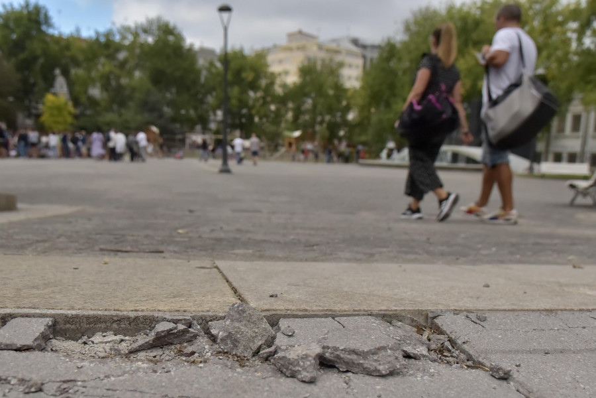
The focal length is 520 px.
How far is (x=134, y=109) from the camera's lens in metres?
55.5

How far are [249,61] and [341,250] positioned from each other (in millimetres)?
60971

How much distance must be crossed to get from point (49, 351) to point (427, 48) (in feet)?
126

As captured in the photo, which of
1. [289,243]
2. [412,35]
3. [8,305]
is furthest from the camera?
[412,35]

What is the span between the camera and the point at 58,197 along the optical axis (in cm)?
743

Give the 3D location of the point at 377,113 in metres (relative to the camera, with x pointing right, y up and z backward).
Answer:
(7.09, 7.69, -46.56)

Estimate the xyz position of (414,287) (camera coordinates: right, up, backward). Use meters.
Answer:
(0.57, -0.43, -2.55)

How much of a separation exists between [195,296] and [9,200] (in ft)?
13.9

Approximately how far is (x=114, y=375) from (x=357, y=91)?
156 ft

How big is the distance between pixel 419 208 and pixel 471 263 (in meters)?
2.46

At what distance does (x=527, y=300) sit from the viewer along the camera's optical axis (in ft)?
7.88

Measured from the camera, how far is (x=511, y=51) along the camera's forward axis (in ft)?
17.7

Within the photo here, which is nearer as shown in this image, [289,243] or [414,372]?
[414,372]

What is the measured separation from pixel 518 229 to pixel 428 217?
1.02 metres

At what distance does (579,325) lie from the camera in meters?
2.09

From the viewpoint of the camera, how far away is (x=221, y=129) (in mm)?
67188

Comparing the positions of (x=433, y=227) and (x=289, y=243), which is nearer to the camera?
(x=289, y=243)

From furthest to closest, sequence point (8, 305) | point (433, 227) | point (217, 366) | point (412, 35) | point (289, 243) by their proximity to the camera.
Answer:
point (412, 35) → point (433, 227) → point (289, 243) → point (8, 305) → point (217, 366)

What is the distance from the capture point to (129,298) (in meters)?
2.12

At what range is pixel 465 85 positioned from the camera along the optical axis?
34.1 meters

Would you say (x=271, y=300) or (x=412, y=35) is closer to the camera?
(x=271, y=300)

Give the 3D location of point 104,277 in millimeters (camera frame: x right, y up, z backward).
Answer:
(-936, -379, -2510)

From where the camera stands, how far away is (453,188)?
12648 millimetres
